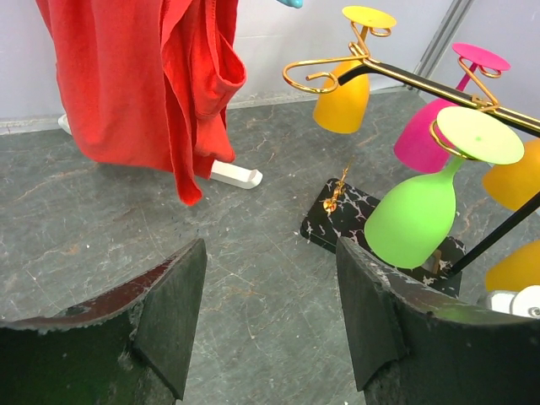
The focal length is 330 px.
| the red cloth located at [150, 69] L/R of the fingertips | left |
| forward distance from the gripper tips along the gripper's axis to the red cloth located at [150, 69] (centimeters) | 25.4 |
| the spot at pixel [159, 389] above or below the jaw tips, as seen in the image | below |
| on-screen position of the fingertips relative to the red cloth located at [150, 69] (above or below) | below |
